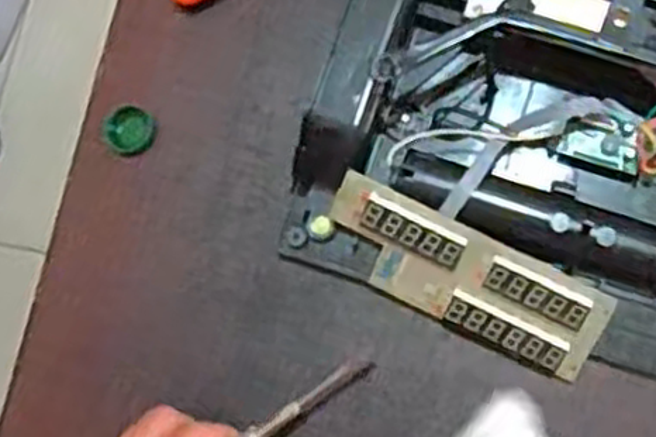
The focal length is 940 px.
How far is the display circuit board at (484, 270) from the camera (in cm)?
58.0
